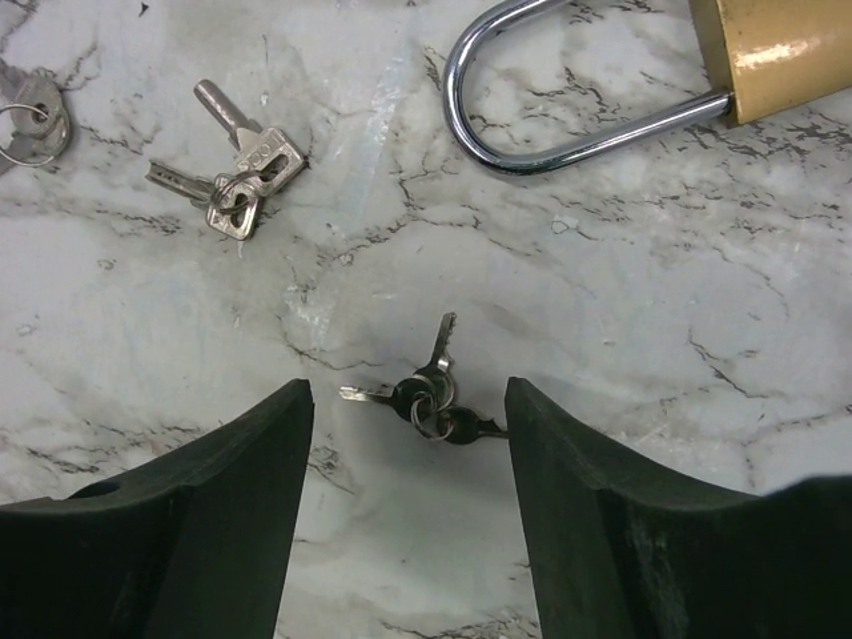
If this image loads line by line from the bottom up, which of the key near (462, 426) or the brass padlock near (776, 53) appears on screen first?
(a) the brass padlock
(b) the key
Answer:
(b)
If you listed the objects in the order a Hebrew reader scans a line, which comes last, the brass padlock near (776, 53) or the key near (462, 426)?
(a) the key
(b) the brass padlock
Answer:
(a)
Swiping on a touchscreen showing this image from the key near (462, 426) straight over to the brass padlock near (776, 53), would the swipe go left or right?
(a) right
(b) left
Answer:
(a)
